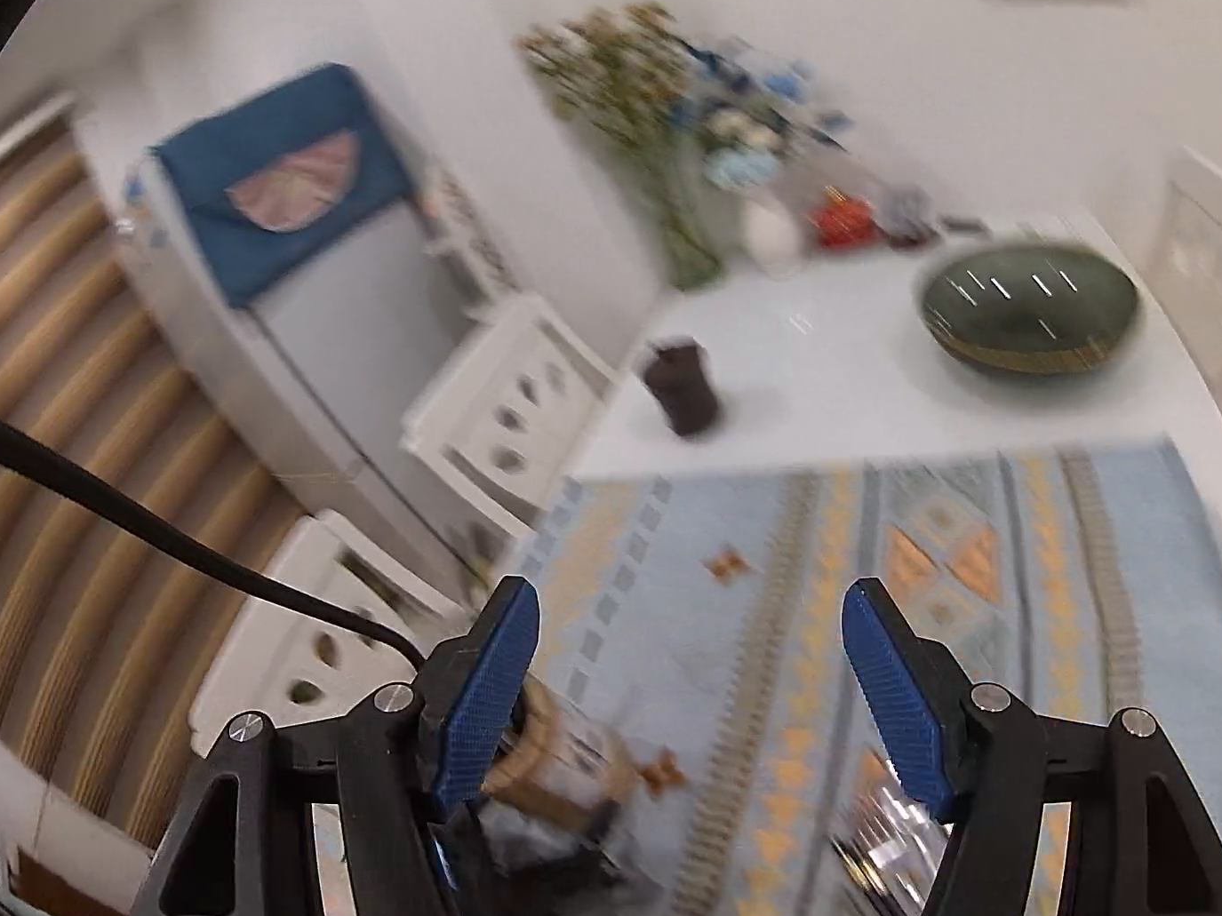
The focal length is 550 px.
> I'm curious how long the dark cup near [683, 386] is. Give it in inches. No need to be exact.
about 5 in
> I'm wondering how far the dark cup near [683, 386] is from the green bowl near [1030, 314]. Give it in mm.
about 411 mm
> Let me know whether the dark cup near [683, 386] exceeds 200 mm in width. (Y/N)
N
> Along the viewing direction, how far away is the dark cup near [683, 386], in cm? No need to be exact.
about 58 cm
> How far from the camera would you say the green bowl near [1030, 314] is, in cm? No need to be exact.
about 53 cm
